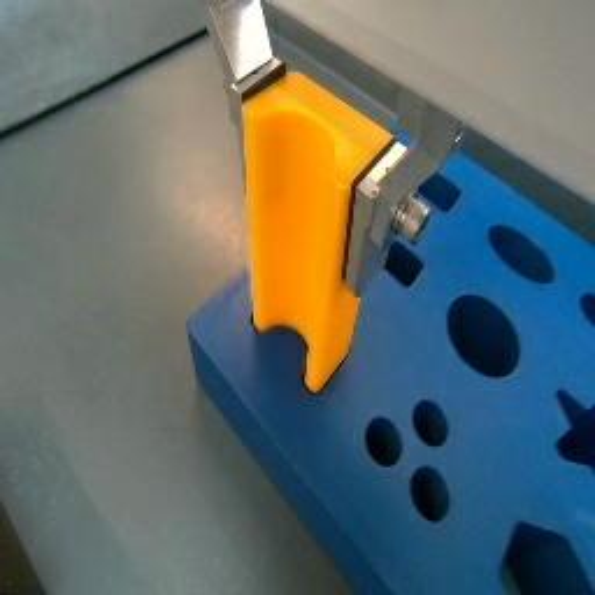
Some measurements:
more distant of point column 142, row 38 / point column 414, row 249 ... point column 142, row 38
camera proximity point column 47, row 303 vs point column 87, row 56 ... point column 47, row 303
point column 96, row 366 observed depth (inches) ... 9.2
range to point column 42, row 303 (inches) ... 10.0
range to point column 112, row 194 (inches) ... 12.1
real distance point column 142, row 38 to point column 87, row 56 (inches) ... 2.4
